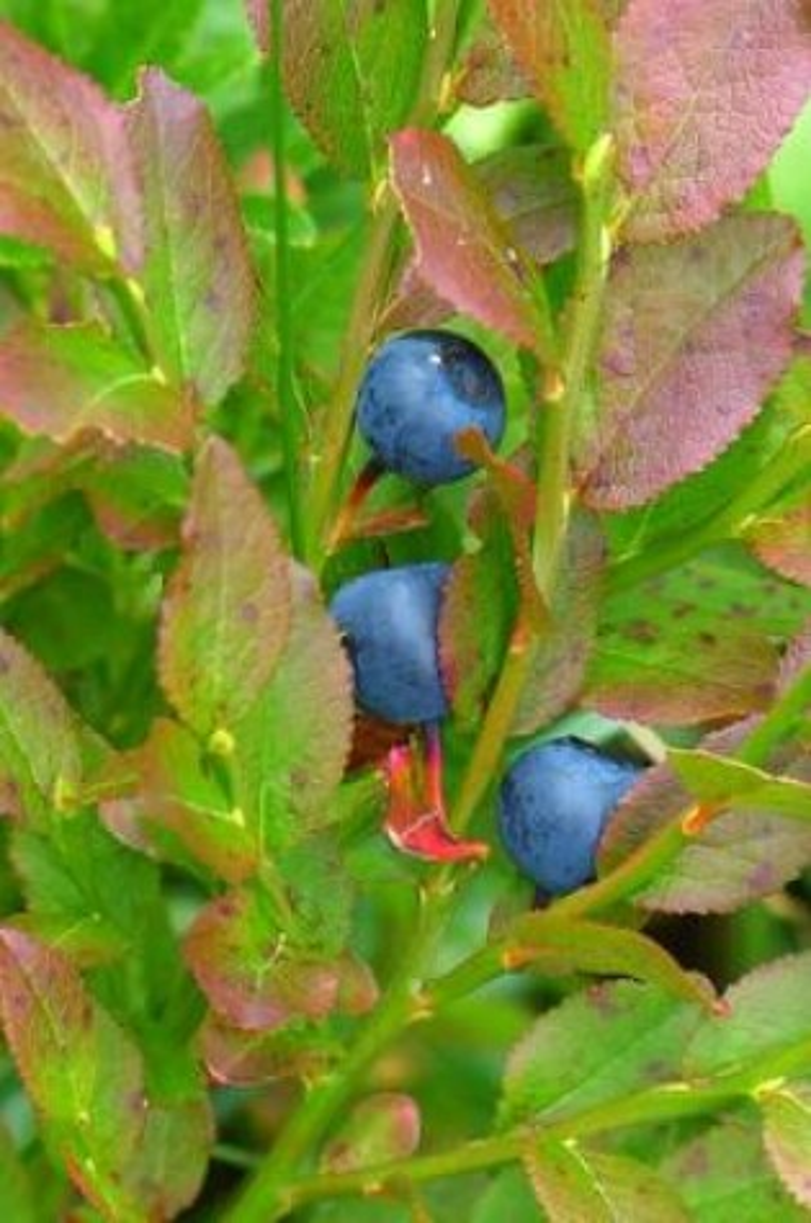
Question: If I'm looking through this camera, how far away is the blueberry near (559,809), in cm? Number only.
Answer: 21.3

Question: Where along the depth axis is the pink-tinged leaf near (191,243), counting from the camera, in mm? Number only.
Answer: 208

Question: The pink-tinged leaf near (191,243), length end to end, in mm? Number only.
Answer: 17

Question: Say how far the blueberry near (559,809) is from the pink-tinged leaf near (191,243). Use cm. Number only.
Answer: 3.5

